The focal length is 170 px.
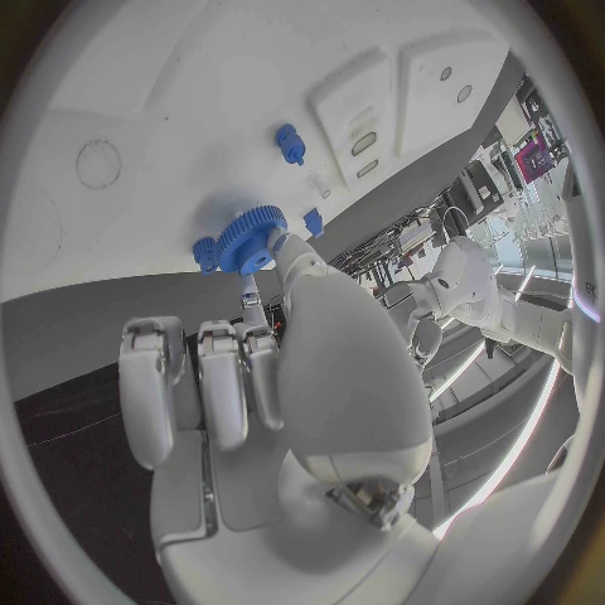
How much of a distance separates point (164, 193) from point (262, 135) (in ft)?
0.207

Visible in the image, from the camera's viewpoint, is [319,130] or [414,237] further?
[414,237]

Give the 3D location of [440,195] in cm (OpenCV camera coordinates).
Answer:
(51.1, -30.3, 43.1)

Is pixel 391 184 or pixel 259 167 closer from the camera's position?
pixel 259 167

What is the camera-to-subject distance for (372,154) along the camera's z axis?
12.3cm

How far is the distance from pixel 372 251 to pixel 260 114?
24.88 inches

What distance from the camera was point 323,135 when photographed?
0.314 feet

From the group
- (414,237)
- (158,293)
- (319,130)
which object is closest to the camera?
(319,130)

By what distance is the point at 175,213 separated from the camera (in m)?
0.090

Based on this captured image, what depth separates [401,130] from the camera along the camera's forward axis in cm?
10.6

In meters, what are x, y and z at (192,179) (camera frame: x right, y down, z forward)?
(-0.061, -0.057, 0.078)

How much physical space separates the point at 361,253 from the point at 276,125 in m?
0.575

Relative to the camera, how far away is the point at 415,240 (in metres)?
0.725

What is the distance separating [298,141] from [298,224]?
0.120 meters

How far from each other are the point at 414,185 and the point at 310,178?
27.3 cm

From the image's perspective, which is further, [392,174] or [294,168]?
[392,174]

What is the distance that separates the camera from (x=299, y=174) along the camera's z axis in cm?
12.4

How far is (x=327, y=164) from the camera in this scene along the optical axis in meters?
0.127

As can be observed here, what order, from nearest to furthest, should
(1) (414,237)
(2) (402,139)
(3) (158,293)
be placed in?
1. (2) (402,139)
2. (3) (158,293)
3. (1) (414,237)

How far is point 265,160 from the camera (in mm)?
97

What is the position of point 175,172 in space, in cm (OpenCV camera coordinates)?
(-6.5, -5.6, 6.8)

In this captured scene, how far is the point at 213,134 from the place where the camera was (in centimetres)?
6.4

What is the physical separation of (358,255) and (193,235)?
1.905 feet
